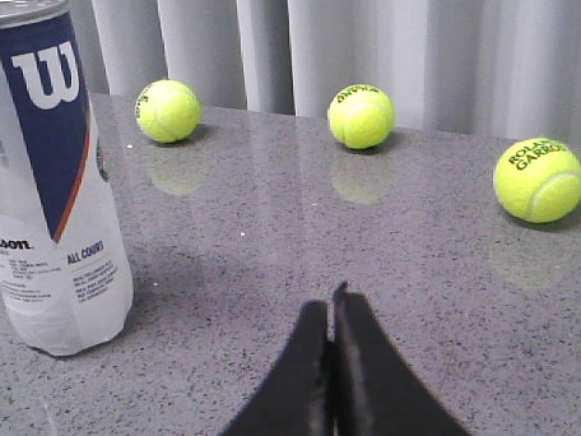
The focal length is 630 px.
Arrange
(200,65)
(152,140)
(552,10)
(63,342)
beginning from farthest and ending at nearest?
(200,65), (152,140), (552,10), (63,342)

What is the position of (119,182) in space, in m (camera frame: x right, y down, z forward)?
(-0.165, -0.034, 0.615)

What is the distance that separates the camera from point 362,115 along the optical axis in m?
0.61

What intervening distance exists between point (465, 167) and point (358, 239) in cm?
16.0

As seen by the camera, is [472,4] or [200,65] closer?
[472,4]

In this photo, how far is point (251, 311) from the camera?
42.9cm

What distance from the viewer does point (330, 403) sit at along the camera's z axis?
0.08 meters

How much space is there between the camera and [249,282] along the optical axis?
45.7 cm

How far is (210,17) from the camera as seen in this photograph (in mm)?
755

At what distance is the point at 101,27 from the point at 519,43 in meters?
0.52

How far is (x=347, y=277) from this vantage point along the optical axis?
17.86 inches

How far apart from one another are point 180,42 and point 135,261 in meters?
0.38

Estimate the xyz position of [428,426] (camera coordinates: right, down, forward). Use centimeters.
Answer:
(1.6, 2.4, 7.4)

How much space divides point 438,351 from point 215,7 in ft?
1.73

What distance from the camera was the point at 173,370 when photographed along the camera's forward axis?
1.270ft

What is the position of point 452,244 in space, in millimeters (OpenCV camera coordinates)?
(124, 20, 478)

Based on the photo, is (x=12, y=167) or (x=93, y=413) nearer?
(x=12, y=167)

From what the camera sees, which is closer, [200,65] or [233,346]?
[233,346]

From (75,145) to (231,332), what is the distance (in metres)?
0.15

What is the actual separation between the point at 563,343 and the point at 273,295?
0.619ft

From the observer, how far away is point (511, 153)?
488mm

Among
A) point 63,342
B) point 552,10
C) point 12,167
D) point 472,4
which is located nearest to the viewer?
point 12,167

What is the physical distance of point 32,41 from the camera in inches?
11.85
